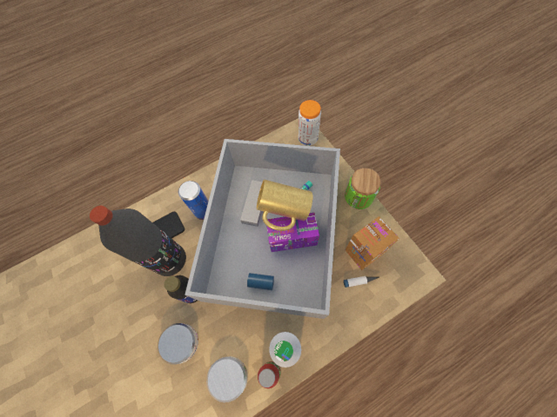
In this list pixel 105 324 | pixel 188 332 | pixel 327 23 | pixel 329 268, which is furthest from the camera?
pixel 327 23

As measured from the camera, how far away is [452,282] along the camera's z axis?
1.33 metres

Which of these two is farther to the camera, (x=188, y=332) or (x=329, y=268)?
(x=188, y=332)

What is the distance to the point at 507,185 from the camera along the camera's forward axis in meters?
1.51

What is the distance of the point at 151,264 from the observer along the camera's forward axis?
2.147 feet

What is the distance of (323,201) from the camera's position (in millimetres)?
826

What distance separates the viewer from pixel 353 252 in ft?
2.37

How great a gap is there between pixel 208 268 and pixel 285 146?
36.3 centimetres

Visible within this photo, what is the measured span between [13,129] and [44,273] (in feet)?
5.15

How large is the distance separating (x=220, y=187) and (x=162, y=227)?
20.2 cm

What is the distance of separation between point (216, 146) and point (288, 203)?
1153 millimetres

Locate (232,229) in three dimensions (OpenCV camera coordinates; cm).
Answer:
(-12.3, 5.7, 80.5)

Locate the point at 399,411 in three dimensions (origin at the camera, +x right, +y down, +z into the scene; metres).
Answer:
(0.468, 0.783, 1.153)

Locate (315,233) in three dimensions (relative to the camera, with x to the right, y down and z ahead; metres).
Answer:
(0.087, 0.059, 0.708)

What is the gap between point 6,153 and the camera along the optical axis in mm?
1744

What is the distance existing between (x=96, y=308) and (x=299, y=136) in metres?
0.70

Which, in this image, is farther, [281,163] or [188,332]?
[281,163]

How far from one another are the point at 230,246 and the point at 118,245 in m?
0.29

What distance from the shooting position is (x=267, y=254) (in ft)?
2.53

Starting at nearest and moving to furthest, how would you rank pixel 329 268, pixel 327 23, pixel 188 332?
pixel 329 268
pixel 188 332
pixel 327 23

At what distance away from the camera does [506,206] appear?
146.8 centimetres

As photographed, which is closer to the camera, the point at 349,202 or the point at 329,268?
the point at 329,268

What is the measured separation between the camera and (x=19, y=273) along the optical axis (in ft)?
2.58
